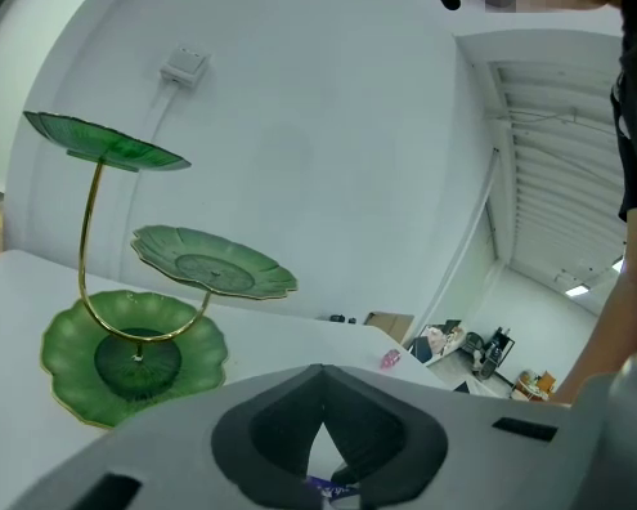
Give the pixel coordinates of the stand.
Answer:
(140, 357)

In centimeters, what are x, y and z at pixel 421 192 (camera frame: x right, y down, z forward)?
(51.3, -31.9, 89.4)

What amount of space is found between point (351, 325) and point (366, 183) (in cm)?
51.8

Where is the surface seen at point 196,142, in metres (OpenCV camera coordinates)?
(-0.291, -0.275, 0.391)

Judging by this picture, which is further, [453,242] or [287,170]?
[453,242]

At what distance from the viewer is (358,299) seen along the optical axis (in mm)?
911

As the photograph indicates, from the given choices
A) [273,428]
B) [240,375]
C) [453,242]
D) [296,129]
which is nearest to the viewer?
[273,428]

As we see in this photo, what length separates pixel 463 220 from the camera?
1358 mm

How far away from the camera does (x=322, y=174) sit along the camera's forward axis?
59.4cm

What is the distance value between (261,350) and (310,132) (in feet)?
1.923

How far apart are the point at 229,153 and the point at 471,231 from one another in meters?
1.829

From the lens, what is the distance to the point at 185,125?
0.364m

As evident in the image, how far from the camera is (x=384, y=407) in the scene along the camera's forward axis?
0.185 feet

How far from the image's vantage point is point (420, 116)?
719 mm

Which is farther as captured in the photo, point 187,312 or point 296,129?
point 296,129

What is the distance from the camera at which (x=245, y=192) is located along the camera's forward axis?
49.5 centimetres

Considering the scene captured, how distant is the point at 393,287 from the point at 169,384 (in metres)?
1.070

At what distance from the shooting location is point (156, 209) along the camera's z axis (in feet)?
1.279
